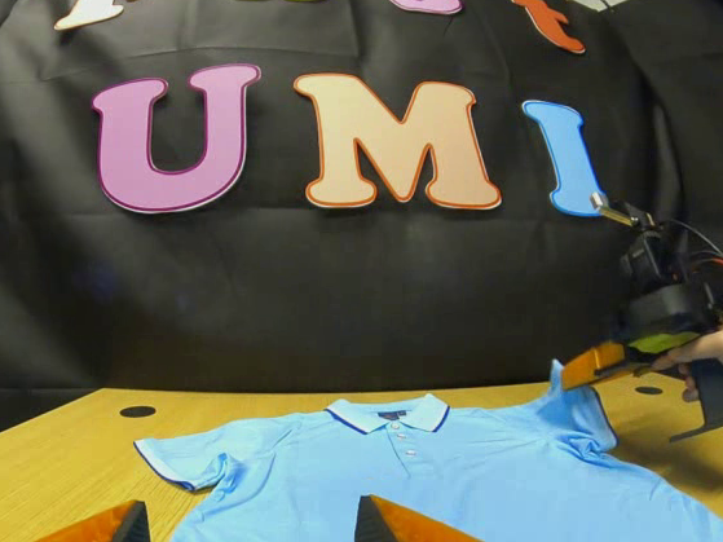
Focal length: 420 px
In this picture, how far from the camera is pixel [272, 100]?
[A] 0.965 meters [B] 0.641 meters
B
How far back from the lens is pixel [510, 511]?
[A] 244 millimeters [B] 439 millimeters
A
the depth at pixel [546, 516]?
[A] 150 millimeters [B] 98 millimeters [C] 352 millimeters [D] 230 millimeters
D
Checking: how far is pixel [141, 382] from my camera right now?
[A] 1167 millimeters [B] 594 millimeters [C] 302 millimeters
B
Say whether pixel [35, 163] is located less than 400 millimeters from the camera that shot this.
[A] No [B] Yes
A
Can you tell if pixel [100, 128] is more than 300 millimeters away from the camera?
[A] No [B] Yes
B
